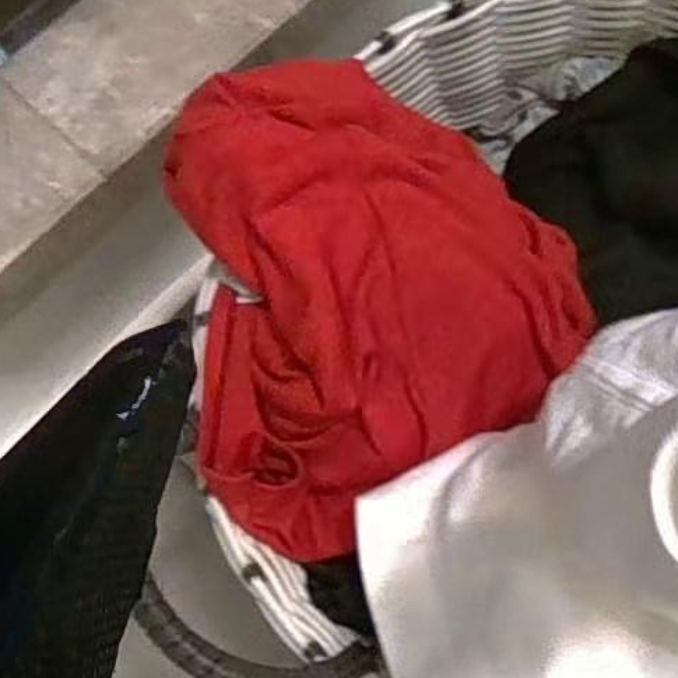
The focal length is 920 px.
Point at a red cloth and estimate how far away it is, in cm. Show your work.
Location: (417, 326)
Opposite edges: (191, 96), (450, 446)
Apparent size = sqrt((450 - 191)^2 + (446 - 96)^2) = 435 px
Physical size ≈ 18.1 cm
Distance = focal length * physical size / apparent size = 920 * 18.1 / 435 = 38.3 cm
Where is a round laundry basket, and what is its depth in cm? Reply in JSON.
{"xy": [460, 51], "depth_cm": 46.6}
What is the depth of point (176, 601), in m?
0.655
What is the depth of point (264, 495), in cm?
38.9
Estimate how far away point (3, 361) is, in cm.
53.5
